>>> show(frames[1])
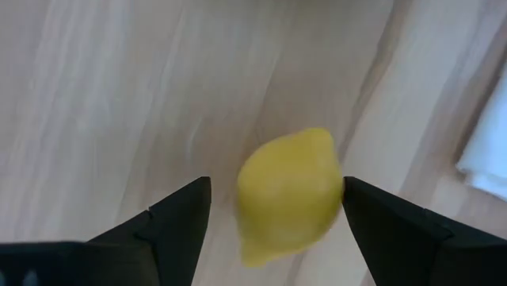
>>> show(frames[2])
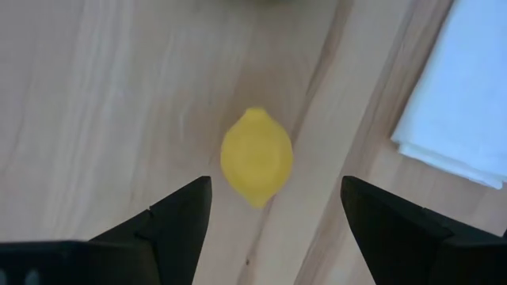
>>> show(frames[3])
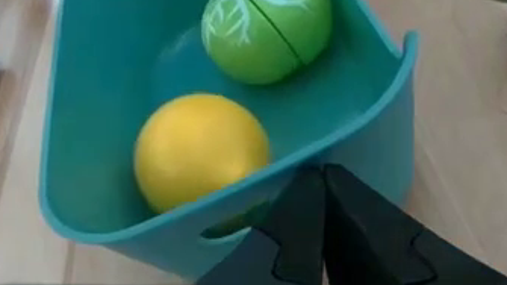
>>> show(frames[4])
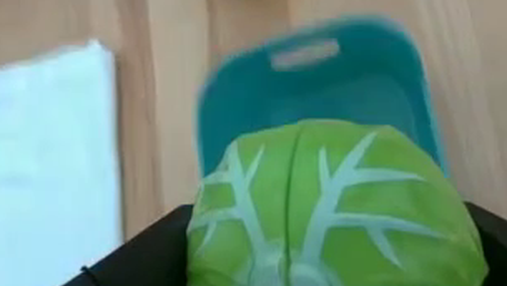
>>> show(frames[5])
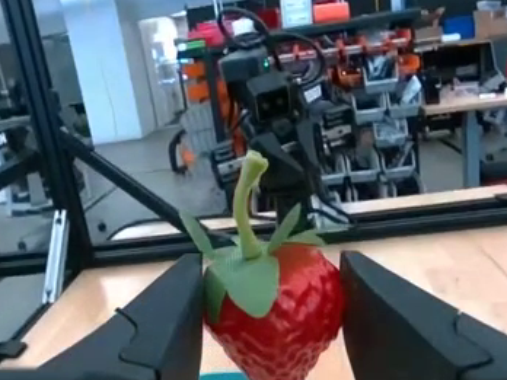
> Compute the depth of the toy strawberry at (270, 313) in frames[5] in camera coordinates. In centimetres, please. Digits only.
9.0
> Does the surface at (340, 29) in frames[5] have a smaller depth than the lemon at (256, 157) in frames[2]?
No.
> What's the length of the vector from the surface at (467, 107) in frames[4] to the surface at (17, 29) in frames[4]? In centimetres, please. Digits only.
31.4
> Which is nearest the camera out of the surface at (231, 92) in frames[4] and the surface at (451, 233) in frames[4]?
surface at (451, 233) in frames[4]
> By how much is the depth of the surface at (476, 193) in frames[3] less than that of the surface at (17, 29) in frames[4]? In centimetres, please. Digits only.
24.7
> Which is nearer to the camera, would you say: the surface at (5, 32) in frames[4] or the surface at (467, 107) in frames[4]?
surface at (467, 107) in frames[4]
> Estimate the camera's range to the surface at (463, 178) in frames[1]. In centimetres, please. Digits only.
15.1
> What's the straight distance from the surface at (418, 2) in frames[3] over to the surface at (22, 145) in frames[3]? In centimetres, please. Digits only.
20.3
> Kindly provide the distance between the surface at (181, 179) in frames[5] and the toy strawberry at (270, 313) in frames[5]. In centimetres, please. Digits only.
365.8
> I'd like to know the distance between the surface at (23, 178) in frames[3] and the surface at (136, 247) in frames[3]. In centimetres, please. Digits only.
14.3
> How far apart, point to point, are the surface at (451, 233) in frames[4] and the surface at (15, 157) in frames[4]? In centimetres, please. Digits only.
34.3
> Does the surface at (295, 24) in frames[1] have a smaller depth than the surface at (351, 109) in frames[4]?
Yes.
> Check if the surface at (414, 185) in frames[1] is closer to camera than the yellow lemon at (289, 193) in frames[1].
No.
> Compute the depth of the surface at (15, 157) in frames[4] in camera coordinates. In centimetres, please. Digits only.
36.3
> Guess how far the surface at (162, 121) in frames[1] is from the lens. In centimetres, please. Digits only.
11.3
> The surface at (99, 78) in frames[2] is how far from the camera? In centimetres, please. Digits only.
14.8
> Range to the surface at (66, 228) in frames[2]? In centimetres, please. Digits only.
16.6
